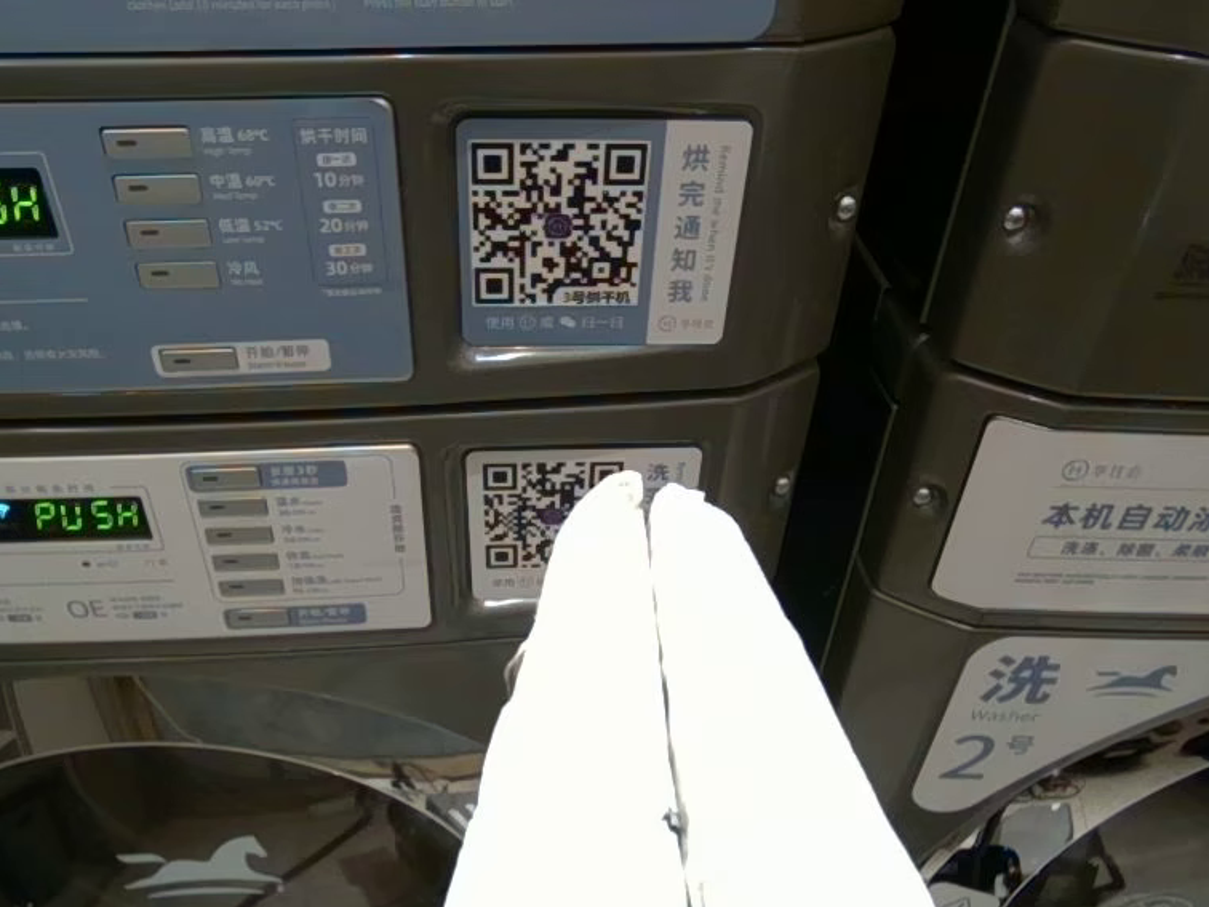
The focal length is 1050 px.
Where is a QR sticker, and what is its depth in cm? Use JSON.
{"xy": [558, 189], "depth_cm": 36.0}
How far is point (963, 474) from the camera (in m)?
0.473
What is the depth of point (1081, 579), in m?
0.497
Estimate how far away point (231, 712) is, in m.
0.539
